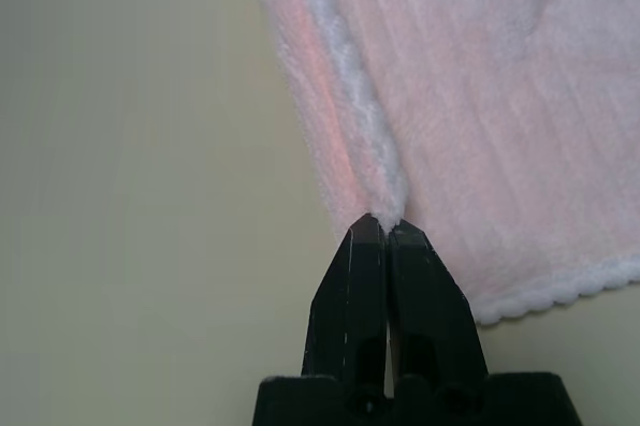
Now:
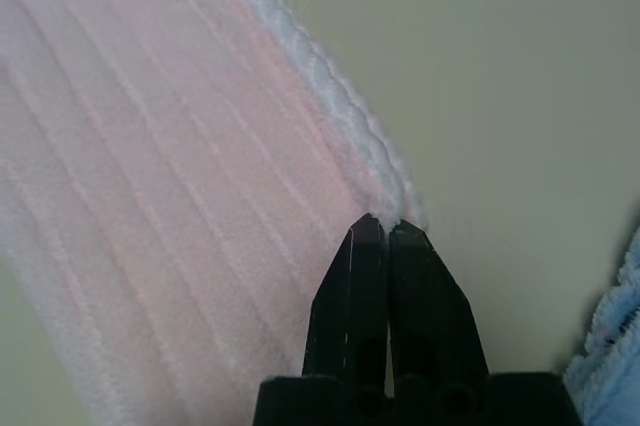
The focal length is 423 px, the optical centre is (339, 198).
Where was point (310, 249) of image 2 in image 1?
[503, 217]
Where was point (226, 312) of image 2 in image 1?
hidden
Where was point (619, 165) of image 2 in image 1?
out of view
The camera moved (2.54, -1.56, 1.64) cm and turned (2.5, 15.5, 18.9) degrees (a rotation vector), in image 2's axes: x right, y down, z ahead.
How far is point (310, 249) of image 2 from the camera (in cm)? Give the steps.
In image 1: (503, 217)
Lens distortion: small
Corrected for the turn = (503, 217) rotated by (-2.5, -15.5, -18.9) degrees = (384, 201)
Shift in x = 384 - 310 = 74 px
Pixels from centre = 384 - 339 = 45 px
Depth = (focal length · move right - pixels from centre · move ahead) / shift = (423 · 2.54 - 45 · 1.64) / 74 = (1074.42 - 73.8) / 74 = 1000.62 / 74 = 13.5 cm
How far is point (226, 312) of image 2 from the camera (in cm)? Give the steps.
In image 1: hidden, so can't triangulate
Estimated depth ≈ 12.8 cm
